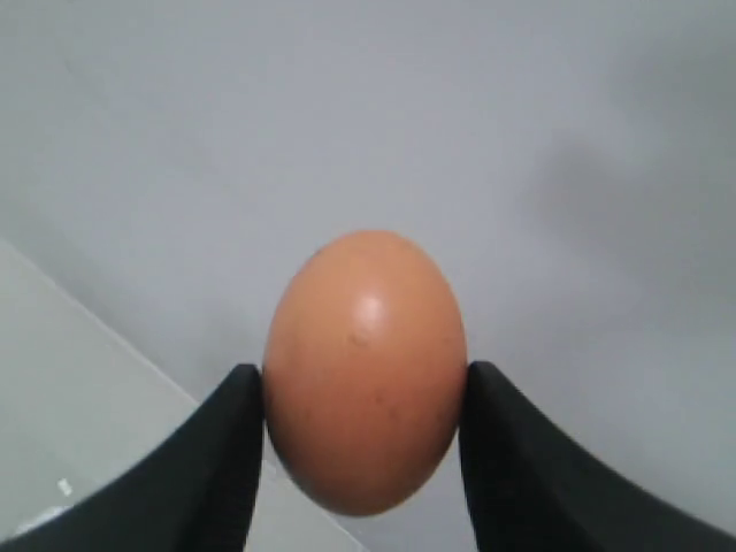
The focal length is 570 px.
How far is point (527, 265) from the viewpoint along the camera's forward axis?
0.408m

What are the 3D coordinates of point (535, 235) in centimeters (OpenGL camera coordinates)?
(11.6, 1.2, -39.1)

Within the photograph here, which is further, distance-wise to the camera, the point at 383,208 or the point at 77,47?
the point at 77,47

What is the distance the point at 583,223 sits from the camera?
369 mm

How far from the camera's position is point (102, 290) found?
759 millimetres

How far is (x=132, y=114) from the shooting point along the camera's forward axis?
56.1 cm

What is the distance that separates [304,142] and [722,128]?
0.946ft

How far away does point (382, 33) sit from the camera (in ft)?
1.231

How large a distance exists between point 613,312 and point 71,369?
2.141 feet

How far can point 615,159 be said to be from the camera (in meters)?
0.337

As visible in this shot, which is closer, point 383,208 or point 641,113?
point 641,113

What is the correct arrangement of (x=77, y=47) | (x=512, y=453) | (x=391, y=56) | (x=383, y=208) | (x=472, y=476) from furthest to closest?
(x=77, y=47), (x=383, y=208), (x=391, y=56), (x=472, y=476), (x=512, y=453)

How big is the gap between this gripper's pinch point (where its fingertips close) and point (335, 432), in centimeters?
2.5

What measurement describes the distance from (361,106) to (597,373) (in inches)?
10.55

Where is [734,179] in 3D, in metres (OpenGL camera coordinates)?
(0.199, 0.039, -0.310)

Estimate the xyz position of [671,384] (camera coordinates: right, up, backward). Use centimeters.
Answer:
(21.2, -9.2, -39.7)

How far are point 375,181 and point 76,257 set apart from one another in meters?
0.501

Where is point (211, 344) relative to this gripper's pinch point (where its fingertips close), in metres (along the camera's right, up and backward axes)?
(-0.186, -0.078, -0.561)

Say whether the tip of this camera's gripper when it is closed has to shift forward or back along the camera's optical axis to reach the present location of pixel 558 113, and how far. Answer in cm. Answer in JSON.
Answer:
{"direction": "forward", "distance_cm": 22.0}

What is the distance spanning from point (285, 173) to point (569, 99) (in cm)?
24.5

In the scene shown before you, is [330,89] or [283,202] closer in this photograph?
[330,89]

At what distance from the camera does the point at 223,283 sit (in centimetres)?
61.2

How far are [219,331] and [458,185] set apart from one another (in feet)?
1.237

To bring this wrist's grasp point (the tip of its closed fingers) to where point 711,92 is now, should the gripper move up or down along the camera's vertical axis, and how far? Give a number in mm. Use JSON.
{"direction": "up", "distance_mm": 114}

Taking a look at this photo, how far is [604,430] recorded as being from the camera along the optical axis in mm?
458

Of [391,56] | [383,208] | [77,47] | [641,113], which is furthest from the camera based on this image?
[77,47]

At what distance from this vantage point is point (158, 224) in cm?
62.4
